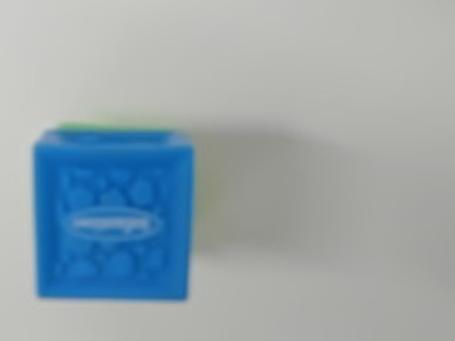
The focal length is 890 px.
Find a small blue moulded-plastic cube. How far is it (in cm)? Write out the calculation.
Position in the image: (113, 188)
Endpoints: (36, 214), (191, 214)
Size in the image = 191 - 36 = 155 px
True size ≈ 5.2 cm
Depth = focal length × true size / size in the image = 890 × 5.2 / 155 = 29.9 cm
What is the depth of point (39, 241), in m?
0.30
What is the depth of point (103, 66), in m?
0.39
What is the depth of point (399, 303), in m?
0.41
